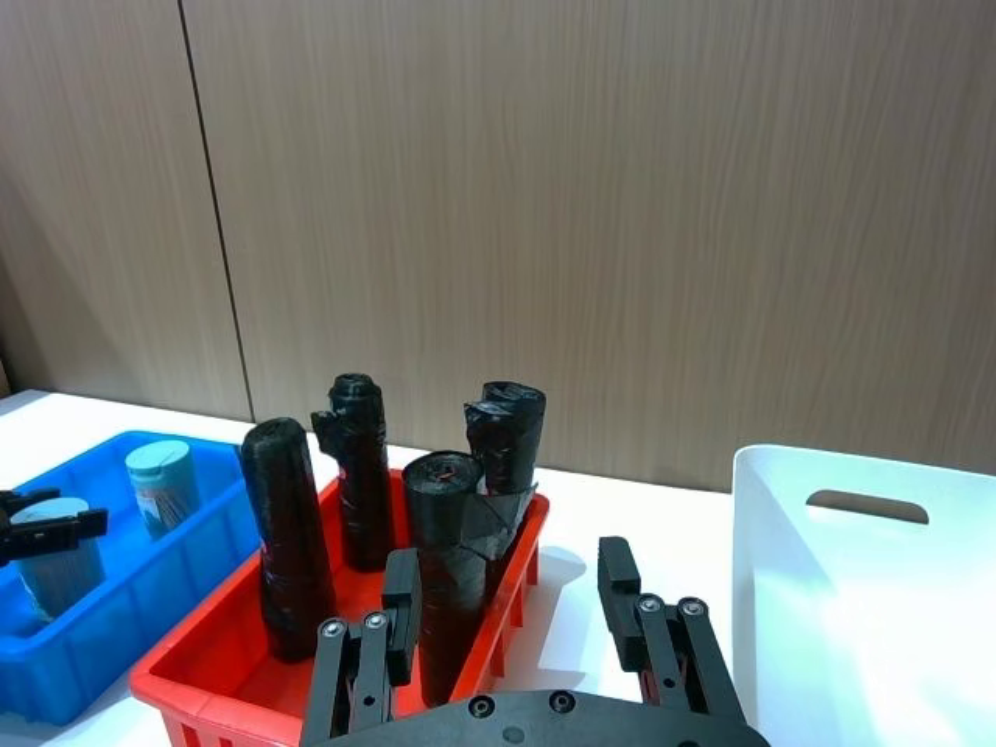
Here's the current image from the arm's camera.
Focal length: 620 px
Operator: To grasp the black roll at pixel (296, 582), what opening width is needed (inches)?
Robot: 1.4 inches
